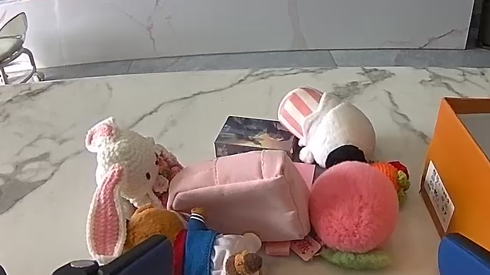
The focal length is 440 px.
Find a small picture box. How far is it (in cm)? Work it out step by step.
Pixel: (254, 134)
Edges: (216, 136), (292, 134)
Span in pixels = √((292 − 216)² + (136 − 134)²) = 76 px
True span ≈ 8.6 cm
Distance from the camera = focal length × true span / span in pixels = 440 × 8.6 / 76 = 49.8 cm
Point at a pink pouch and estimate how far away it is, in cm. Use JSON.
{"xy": [247, 192], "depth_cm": 33.3}
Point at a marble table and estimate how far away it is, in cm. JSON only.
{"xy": [12, 142], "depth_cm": 49.8}
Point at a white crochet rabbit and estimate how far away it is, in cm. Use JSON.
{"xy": [118, 172], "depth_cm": 32.6}
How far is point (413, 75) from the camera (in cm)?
69.0
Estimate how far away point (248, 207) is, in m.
0.343
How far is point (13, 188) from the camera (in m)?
0.427
